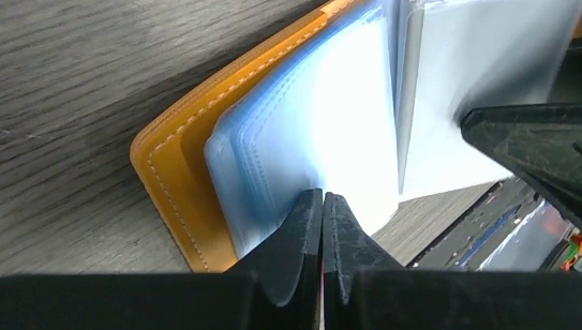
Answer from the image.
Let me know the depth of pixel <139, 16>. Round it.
9 centimeters

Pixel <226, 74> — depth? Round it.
10 centimeters

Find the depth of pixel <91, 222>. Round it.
11 centimeters

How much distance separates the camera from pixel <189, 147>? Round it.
10 centimeters

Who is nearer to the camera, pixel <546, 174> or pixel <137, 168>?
pixel <137, 168>

